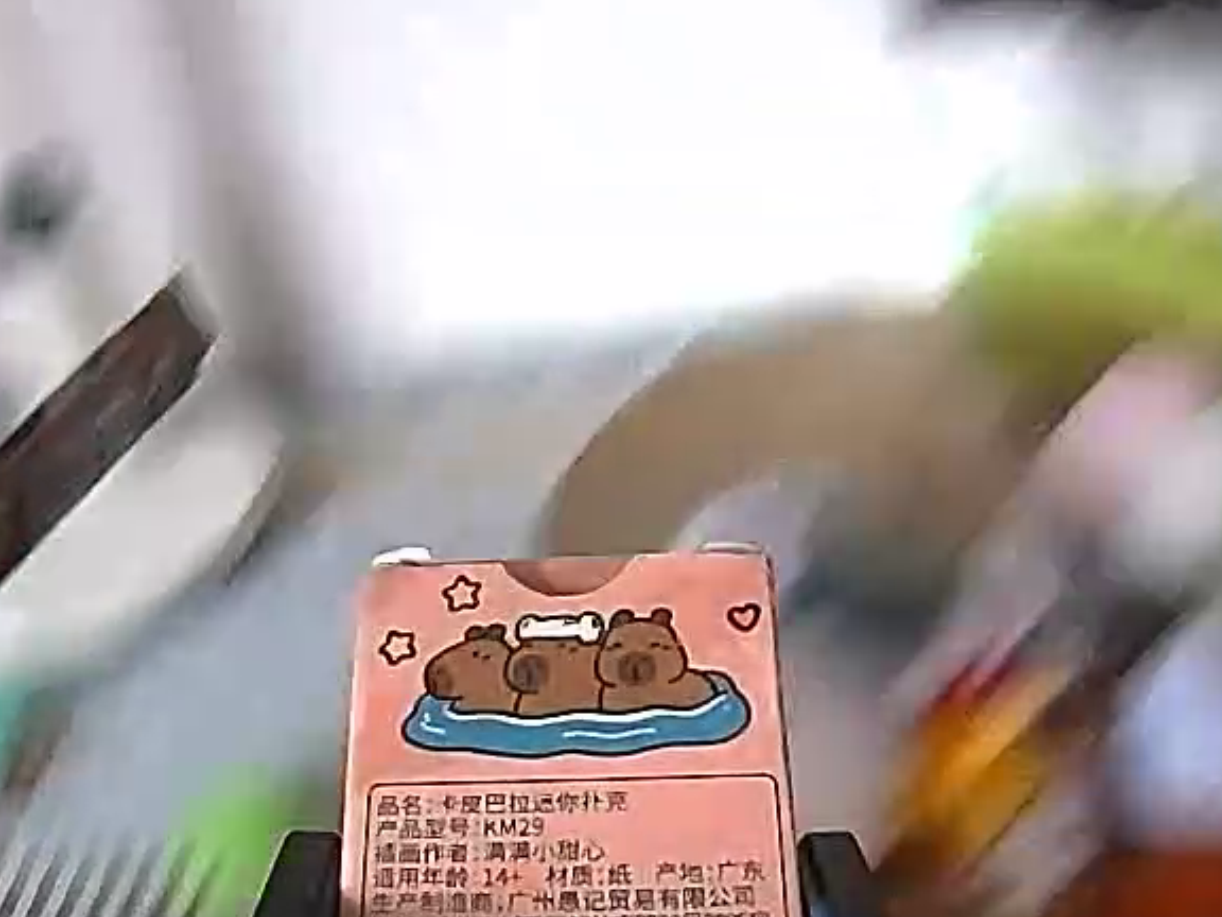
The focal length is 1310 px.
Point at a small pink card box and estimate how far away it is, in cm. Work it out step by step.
Location: (565, 858)
Edges: (340, 856), (796, 852)
Size in the image = √((796 − 340)² + (856 − 852)²) = 456 px
True size ≈ 3.8 cm
Depth = focal length × true size ÷ size in the image = 1310 × 3.8 ÷ 456 = 10.9 cm
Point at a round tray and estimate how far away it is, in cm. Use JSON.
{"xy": [1176, 710], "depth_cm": 25.9}
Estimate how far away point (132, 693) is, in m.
0.42
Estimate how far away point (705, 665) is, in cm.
11.6
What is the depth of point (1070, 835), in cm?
25.0
